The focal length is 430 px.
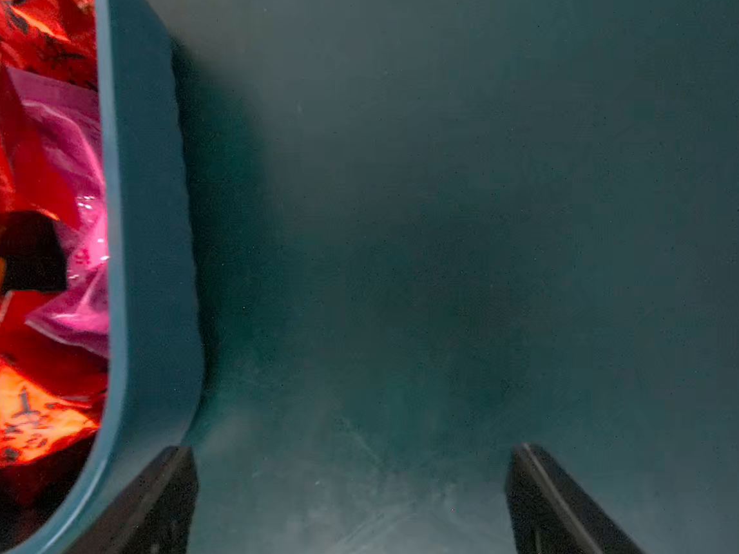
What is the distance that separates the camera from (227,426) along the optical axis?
0.621 ft

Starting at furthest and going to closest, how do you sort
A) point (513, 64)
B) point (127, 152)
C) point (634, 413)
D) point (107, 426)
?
point (513, 64)
point (634, 413)
point (127, 152)
point (107, 426)

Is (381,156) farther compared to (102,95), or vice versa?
(381,156)

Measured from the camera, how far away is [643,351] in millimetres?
172

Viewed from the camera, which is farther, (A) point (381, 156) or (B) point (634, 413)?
(A) point (381, 156)

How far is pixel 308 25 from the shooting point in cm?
21.3

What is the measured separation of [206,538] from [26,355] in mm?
99

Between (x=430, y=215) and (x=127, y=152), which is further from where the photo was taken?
(x=430, y=215)

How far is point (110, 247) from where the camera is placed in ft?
0.43

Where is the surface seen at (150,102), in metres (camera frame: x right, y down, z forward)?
(-0.094, -0.070, 0.172)

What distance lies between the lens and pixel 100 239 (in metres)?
0.16

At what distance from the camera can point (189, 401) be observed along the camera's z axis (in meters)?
0.17

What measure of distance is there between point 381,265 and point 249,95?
10.9 cm

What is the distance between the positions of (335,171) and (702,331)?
0.500ft

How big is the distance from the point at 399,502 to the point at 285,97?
0.18 m

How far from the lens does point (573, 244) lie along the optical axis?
182 mm

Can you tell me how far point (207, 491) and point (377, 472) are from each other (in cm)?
7.4

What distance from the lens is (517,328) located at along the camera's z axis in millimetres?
179

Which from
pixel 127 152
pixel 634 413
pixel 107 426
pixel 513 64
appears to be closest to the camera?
pixel 107 426

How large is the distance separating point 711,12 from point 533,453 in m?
0.20

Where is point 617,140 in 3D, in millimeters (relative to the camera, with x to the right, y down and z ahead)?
(101, -53, 185)

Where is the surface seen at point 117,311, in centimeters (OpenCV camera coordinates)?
(-7.7, 1.0, 12.7)

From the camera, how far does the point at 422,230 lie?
19.1 centimetres
